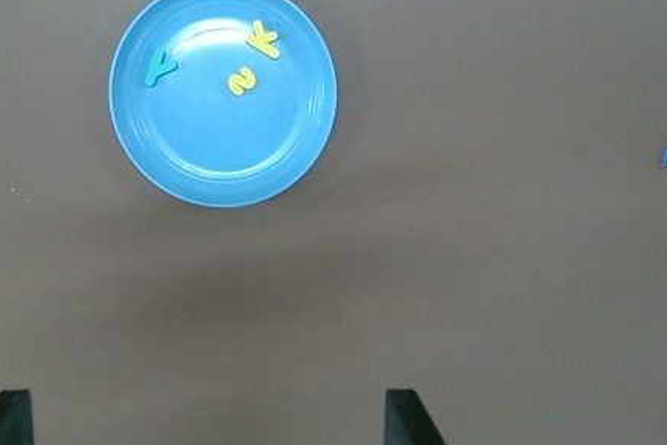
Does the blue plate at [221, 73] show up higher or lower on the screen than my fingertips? Higher.
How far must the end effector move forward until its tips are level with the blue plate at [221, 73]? About 384 mm.
